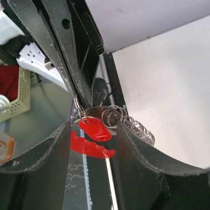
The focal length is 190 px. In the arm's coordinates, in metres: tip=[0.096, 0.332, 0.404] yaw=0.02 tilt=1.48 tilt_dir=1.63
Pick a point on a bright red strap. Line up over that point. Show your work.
Bright red strap: pixel (91, 148)
Going straight down, the gripper lands at: (154, 195)
Gap right in the picture: about -0.034 m
Gap up in the picture: about 0.014 m
Picture right, in the arm's axes = (cos(yaw), sin(yaw)) = (cos(0.02), sin(0.02)) = (1.000, 0.020)
Picture up, in the arm's axes = (-sin(yaw), cos(yaw)) = (-0.020, 1.000)
Move = gap right * picture right + gap up * picture up = -0.034 * (1.000, 0.020) + 0.014 * (-0.020, 1.000) = (-0.034, 0.013) m
Goal = tip + move = (0.096, 0.332) + (-0.034, 0.013) = (0.062, 0.345) m
Length of the move = sqrt((-0.034)^2 + 0.013^2) = 0.036 m
Lined up before the move (within 0.02 m)? 0.036 >= 0.02, so no
